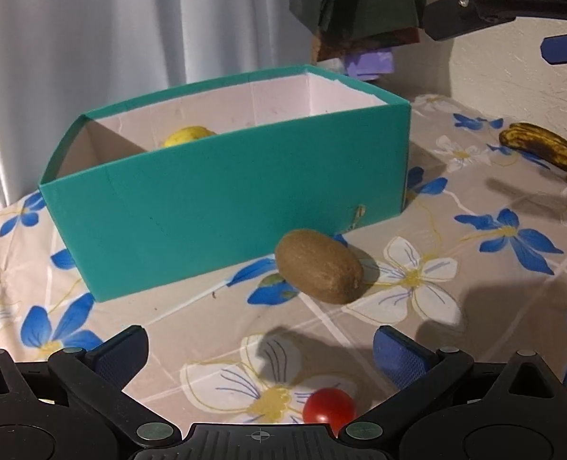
the brown kiwi range from camera - 22.7 centimeters
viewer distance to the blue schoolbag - not found
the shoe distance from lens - no shoe in view
measured distance the surface at (267, 147) to the surface at (132, 136) - 23.1 centimeters
pixel of the cherry tomato - (328, 407)
teal box position in the image - (239, 210)
the blackened banana seen at (543, 149) ↔ the surface at (328, 110) distance - 32.6 centimeters
the surface at (544, 289) z-depth - 22.6 centimeters
